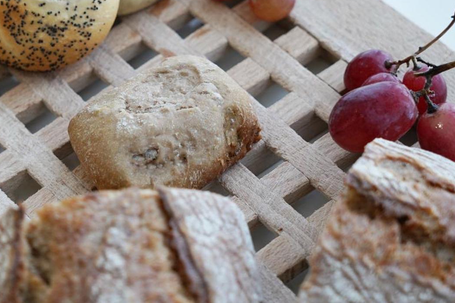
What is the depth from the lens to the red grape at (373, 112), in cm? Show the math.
Edges: (329, 130), (415, 102)
Physical size across the view ≈ 4.2 cm
Size in the image = sqrt((415 - 329)^2 + (130 - 102)^2) = 90 px
Focal length ≈ 1940 px
Distance from the camera = focal length * physical size / size in the image = 1940 * 4.2 / 90 = 90.5 cm
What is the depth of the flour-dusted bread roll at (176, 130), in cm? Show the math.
Edges: (68, 126), (261, 126)
Physical size across the view ≈ 8.9 cm
Size in the image = 261 - 68 = 193 px
Distance from the camera = focal length * physical size / size in the image = 1940 * 8.9 / 193 = 89.5 cm
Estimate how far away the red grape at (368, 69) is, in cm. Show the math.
Edges: (343, 80), (391, 56)
Physical size across the view ≈ 2.5 cm
Size in the image = sqrt((391 - 343)^2 + (80 - 56)^2) = 54 px
Distance from the camera = focal length * physical size / size in the image = 1940 * 2.5 / 54 = 89.8 cm
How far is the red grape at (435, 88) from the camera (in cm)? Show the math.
Edges: (419, 66), (440, 105)
Physical size across the view ≈ 2.1 cm
Size in the image = sqrt((440 - 419)^2 + (105 - 66)^2) = 44 px
Distance from the camera = focal length * physical size / size in the image = 1940 * 2.1 / 44 = 92.6 cm
